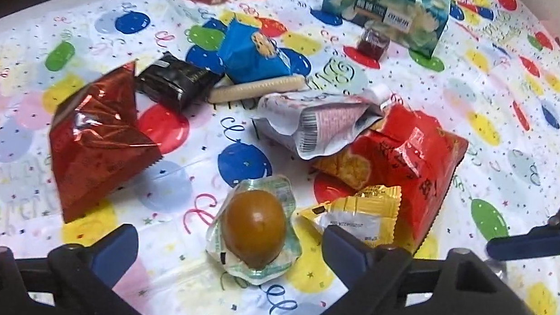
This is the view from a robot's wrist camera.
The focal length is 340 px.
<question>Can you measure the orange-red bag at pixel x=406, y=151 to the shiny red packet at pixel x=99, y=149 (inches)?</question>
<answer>Roughly 7.5 in</answer>
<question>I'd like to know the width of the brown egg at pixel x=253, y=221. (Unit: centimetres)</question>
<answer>Roughly 4.1 cm</answer>
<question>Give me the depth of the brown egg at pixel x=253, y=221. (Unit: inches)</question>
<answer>Roughly 7.4 in</answer>
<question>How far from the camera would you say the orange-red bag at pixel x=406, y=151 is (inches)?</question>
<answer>Roughly 7.7 in</answer>
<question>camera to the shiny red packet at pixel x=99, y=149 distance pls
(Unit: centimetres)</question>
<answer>Roughly 19.1 cm</answer>
